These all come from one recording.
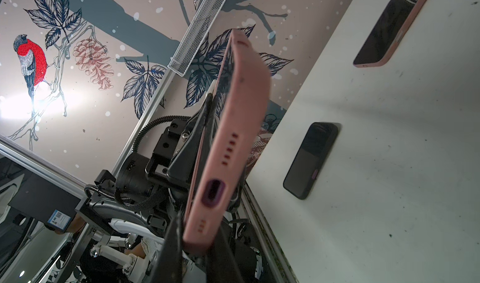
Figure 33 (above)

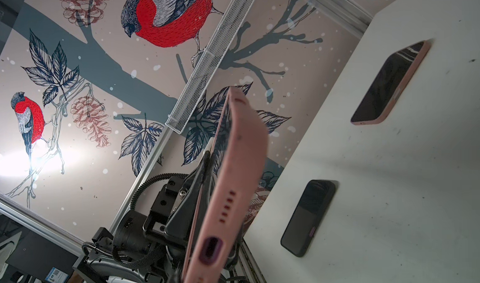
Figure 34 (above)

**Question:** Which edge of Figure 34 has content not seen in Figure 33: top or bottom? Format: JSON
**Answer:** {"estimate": "top"}

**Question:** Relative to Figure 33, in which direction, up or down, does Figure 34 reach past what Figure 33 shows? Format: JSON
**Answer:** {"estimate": "up"}

